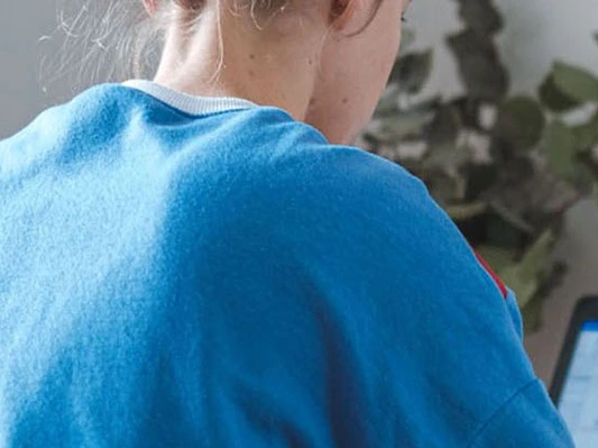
[INFO] measured depth of the white collar at column 190, row 100: 1.99 m
